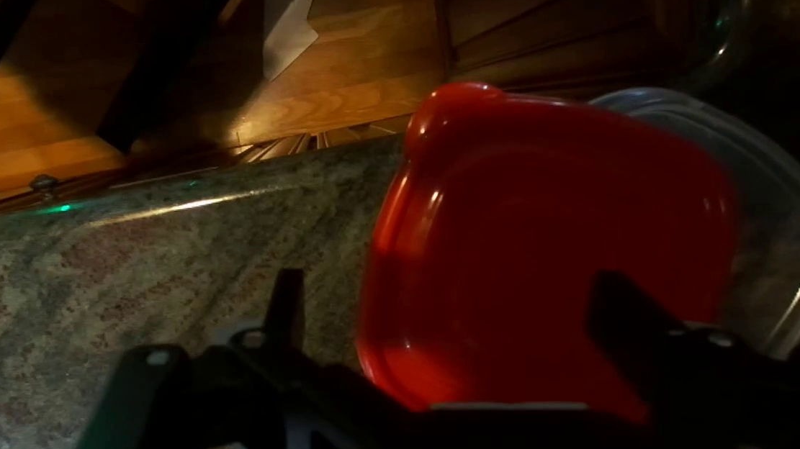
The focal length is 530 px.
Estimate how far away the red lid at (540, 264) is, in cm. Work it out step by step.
True size: about 15.7 cm
Endpoints: (374, 231), (719, 301)
Size in pixels = sqrt((719 - 374)^2 + (301 - 231)^2) = 352 px
Depth = focal length * true size / size in pixels = 530 * 15.7 / 352 = 23.6 cm
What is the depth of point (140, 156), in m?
1.19
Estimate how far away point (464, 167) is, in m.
0.23
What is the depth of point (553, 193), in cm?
23.6
